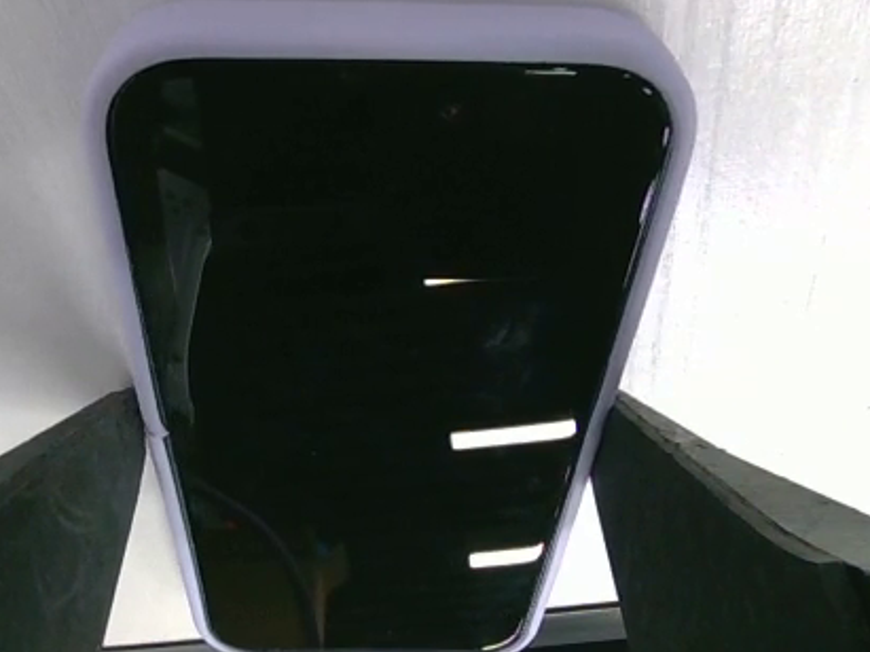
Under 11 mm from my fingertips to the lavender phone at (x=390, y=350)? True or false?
false
